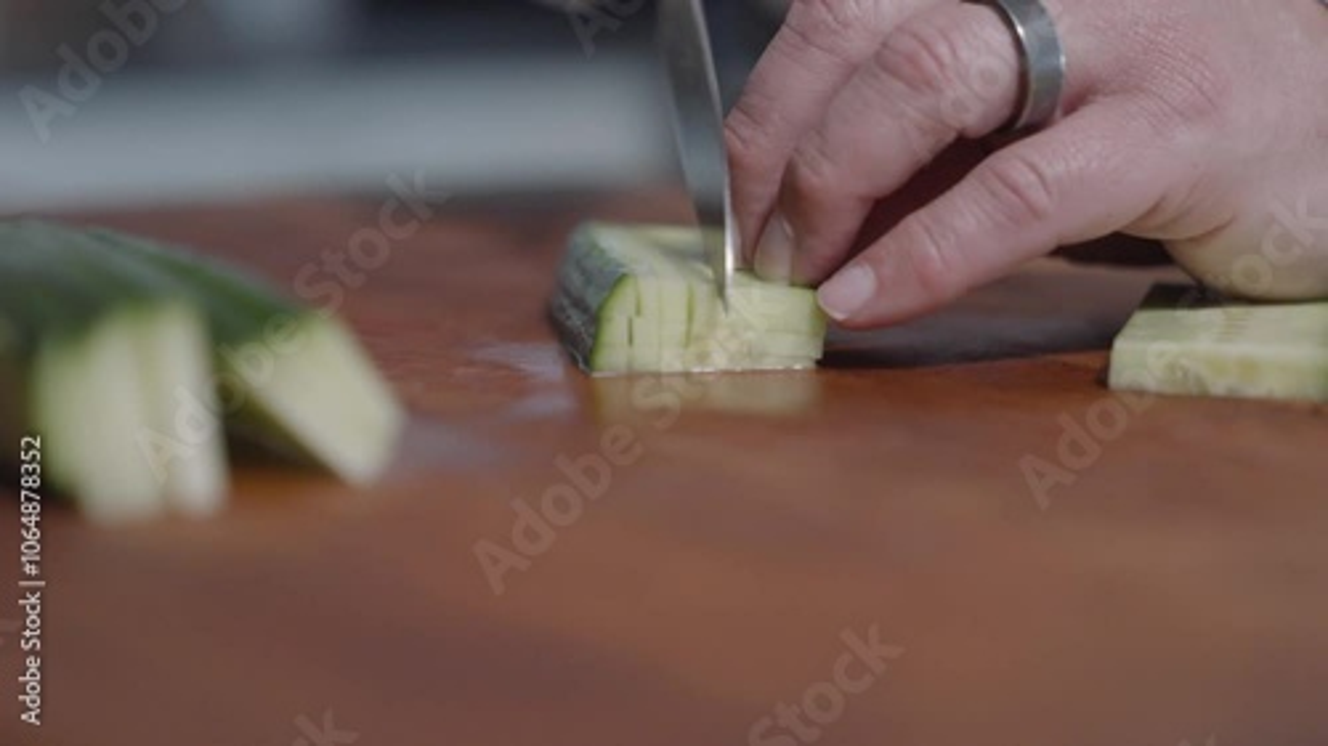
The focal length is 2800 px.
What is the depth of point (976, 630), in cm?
34.0
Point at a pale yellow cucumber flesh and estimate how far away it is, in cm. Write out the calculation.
Position in the image: (675, 309)
Edge pixels: (559, 282), (822, 338)
Span in pixels = √((822 - 559)² + (338 - 282)²) = 269 px
Actual span ≈ 4.2 cm
Distance from the camera = focal length × actual span / span in pixels = 2800 × 4.2 / 269 = 43.7 cm
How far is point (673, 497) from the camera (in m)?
0.377
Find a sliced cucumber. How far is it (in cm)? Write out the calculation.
Position in the image: (282, 365)
Edge pixels: (94, 232), (386, 463)
Span in pixels = √((386 - 94)² + (463 - 232)²) = 372 px
Actual span ≈ 5.0 cm
Distance from the camera = focal length × actual span / span in pixels = 2800 × 5.0 / 372 = 37.6 cm
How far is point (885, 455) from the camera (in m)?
0.396
